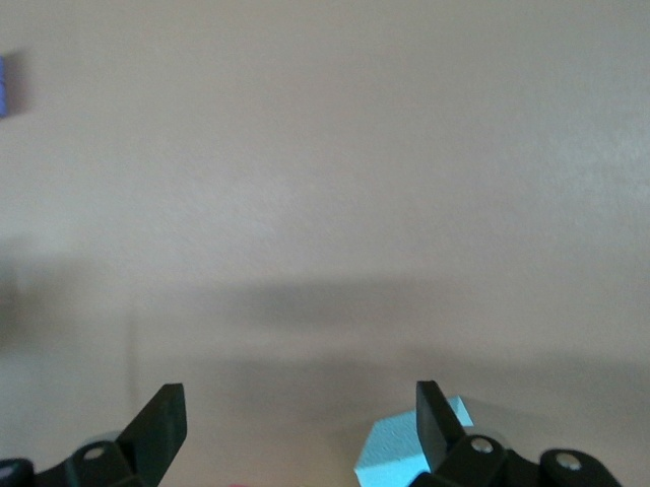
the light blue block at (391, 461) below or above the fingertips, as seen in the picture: Below.
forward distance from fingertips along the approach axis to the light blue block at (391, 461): 2.8 centimetres.
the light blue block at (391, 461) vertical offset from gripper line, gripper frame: Down: 5.3 centimetres.
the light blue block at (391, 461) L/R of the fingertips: Right.
